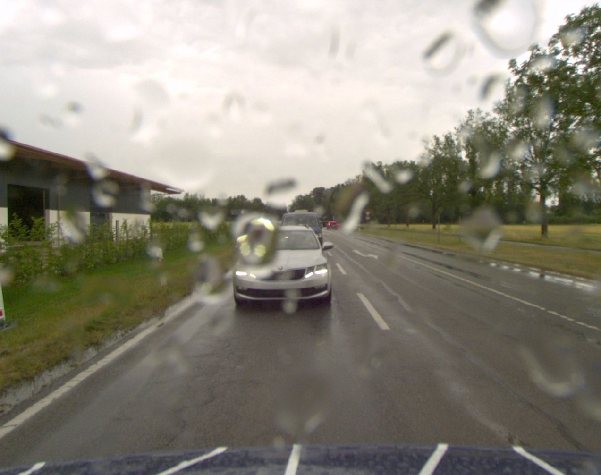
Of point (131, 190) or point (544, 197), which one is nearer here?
point (544, 197)

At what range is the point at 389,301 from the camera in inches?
287

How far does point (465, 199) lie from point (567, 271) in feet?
145

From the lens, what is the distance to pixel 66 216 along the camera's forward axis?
143 ft

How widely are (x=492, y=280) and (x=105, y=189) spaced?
167 ft

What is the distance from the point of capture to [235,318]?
7362 millimetres

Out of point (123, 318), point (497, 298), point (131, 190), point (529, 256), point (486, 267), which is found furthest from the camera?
point (131, 190)

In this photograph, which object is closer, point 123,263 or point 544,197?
point 123,263

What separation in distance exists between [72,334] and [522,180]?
106ft

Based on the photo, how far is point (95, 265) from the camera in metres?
15.6

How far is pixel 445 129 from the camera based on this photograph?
4452cm

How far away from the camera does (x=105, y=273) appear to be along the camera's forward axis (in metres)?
15.2

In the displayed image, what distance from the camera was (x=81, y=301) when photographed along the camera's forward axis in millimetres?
10437

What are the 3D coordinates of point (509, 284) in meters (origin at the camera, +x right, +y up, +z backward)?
(4.51, -1.02, -9.36)

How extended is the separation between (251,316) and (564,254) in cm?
1482

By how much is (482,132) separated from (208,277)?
29.1 metres

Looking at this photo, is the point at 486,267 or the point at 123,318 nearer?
the point at 123,318

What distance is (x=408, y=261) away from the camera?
530 inches

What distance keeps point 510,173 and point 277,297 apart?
29.2 meters

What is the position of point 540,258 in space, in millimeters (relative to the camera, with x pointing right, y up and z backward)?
(8758, -736, -15752)

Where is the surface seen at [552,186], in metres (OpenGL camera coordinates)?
(17.14, 3.51, -29.33)

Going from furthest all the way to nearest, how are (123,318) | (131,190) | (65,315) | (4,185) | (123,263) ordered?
(131,190), (4,185), (123,263), (65,315), (123,318)

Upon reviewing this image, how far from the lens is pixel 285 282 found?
7053 millimetres
